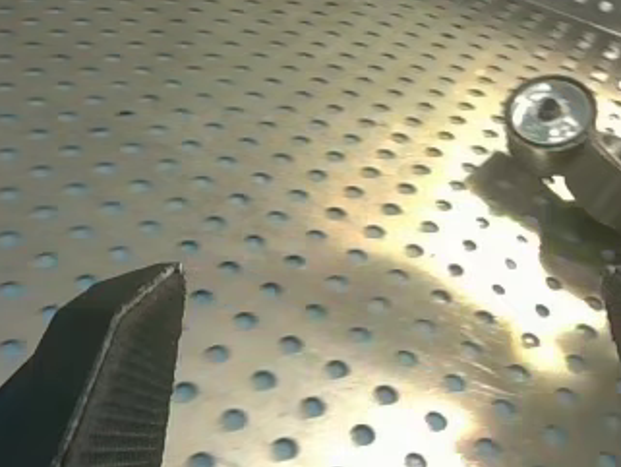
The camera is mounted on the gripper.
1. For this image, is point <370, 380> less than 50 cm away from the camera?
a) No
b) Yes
b) Yes
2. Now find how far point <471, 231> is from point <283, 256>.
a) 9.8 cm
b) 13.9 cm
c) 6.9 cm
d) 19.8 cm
c) 6.9 cm
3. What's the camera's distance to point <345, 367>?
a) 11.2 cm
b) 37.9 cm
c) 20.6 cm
c) 20.6 cm
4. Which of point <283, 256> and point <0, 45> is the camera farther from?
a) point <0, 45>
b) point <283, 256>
a) point <0, 45>
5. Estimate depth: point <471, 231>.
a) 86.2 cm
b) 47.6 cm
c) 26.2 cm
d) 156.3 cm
c) 26.2 cm
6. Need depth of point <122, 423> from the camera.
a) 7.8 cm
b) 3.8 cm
a) 7.8 cm
